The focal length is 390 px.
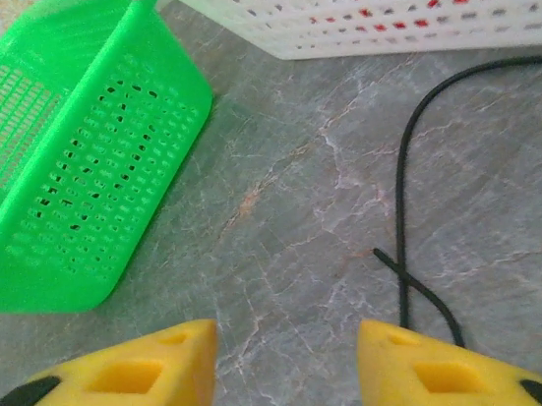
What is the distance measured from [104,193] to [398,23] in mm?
190

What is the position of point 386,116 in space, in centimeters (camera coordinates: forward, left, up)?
(20.0, -6.1, 4.6)

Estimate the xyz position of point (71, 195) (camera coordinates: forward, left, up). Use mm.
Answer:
(221, 113, 5)

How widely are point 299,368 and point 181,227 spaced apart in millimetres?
132

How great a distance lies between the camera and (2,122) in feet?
1.54

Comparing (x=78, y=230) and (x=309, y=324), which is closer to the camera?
(x=309, y=324)

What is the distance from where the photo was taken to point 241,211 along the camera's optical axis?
9.28 inches

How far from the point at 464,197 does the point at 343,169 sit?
0.209ft

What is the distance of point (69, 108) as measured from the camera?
197 millimetres

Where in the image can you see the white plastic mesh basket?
(410,11)

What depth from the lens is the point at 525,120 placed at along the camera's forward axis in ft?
0.51

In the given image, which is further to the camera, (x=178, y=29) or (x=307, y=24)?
(x=178, y=29)

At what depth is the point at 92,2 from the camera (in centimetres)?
31.4

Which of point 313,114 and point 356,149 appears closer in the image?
point 356,149

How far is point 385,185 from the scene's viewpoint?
7.23 inches

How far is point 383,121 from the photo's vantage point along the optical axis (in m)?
0.20

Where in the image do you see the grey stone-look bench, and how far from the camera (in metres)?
[293, 188], 0.219 metres

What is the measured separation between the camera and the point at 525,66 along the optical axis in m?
0.17

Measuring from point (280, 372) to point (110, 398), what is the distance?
5.08 inches
